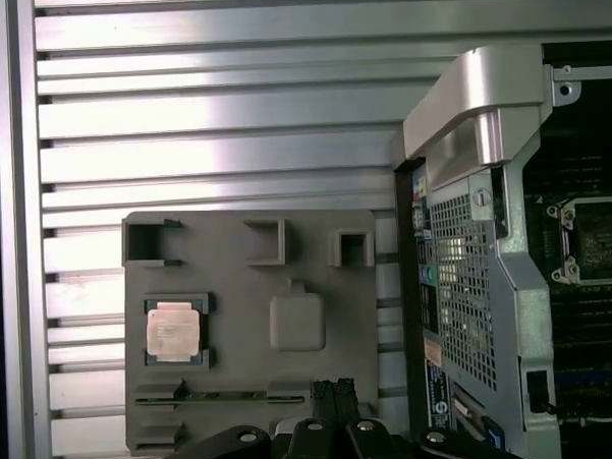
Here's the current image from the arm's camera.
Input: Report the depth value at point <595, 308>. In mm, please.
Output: 340 millimetres
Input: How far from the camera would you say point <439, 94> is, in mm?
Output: 233 millimetres
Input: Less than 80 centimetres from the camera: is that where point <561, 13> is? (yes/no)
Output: Yes
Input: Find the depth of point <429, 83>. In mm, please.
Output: 369 millimetres
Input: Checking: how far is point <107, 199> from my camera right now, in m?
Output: 0.358 metres
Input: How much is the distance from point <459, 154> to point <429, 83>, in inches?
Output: 5.8 inches
